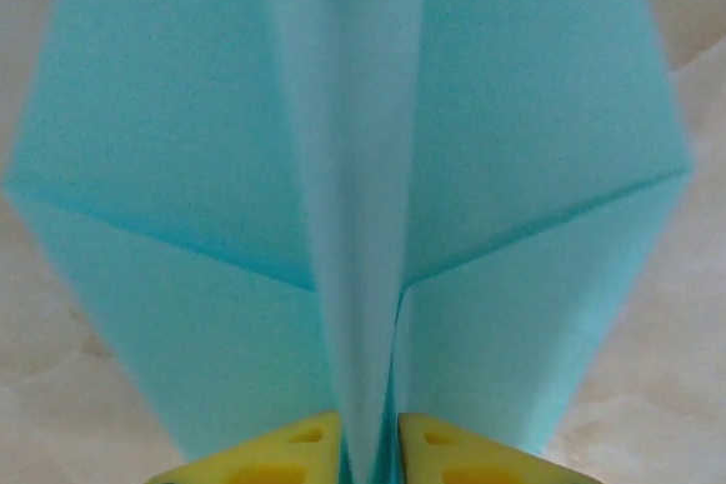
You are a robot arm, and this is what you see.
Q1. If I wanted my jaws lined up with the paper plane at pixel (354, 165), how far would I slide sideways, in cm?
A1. left: 0.4 cm

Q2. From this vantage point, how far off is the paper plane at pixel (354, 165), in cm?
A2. 8.8 cm

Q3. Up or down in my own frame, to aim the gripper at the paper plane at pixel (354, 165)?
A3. up

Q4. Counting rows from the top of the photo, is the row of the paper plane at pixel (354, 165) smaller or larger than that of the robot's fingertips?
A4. smaller

